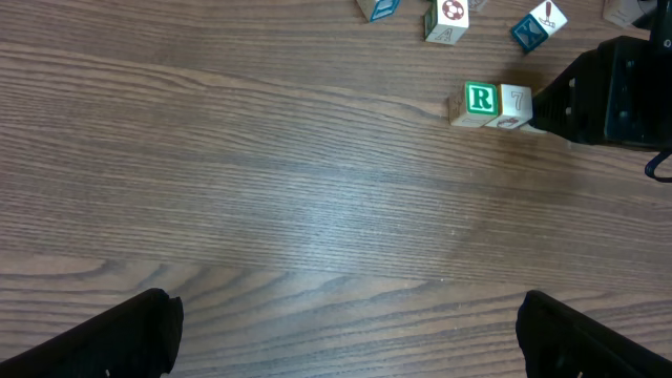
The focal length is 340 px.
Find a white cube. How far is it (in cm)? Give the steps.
Position in the image: (446, 16)
Opposite edges: (425, 22), (468, 22)
Size in the image = 468 - 425 = 43 px
Actual size: about 3.9 cm
Distance from the camera = focal length * actual size / size in the image = 340 * 3.9 / 43 = 30.8 cm
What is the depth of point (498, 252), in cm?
30.6
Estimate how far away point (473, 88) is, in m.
0.295
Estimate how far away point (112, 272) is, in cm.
25.0
